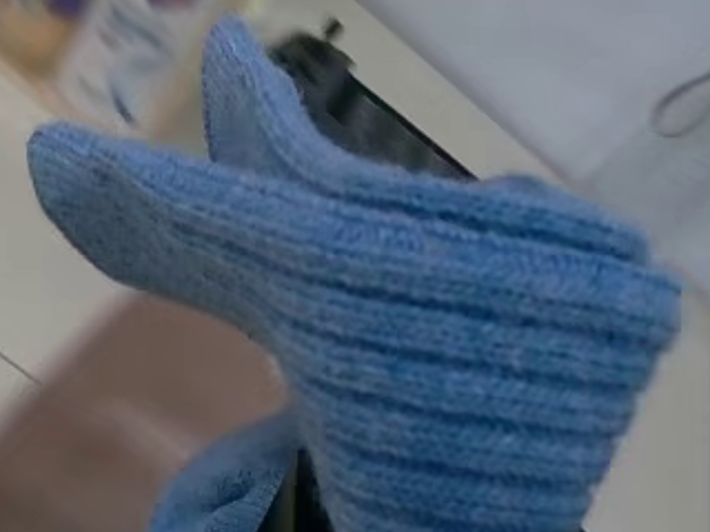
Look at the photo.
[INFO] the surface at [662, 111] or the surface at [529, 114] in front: The surface at [662, 111]
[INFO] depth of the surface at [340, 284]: 58 millimetres
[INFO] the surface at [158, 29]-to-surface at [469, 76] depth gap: 304 millimetres
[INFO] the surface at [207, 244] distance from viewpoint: 68 millimetres
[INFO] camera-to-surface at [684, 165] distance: 508 millimetres
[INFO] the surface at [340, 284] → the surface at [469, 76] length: 616 millimetres
